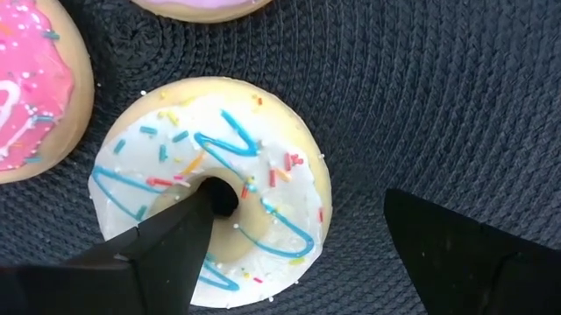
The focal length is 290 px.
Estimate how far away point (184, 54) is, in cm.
10.4
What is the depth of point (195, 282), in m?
0.088
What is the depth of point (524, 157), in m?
0.105
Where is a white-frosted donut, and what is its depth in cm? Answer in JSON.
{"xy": [209, 128], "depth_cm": 7.8}
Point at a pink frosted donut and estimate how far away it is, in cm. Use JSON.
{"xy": [46, 70], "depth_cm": 8.5}
